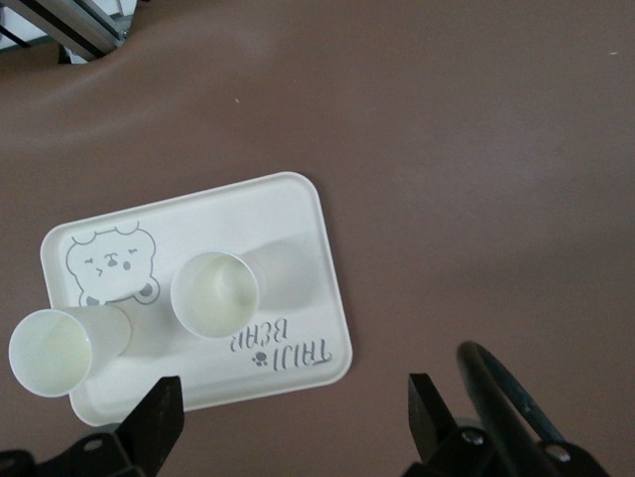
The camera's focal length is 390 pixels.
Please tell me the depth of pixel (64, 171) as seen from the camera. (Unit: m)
Roughly 0.420 metres.
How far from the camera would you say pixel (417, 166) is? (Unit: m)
Roughly 0.395 metres.
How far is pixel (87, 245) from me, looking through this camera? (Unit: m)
Roughly 0.417 metres.
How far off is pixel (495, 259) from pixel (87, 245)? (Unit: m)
Roughly 0.434 metres.
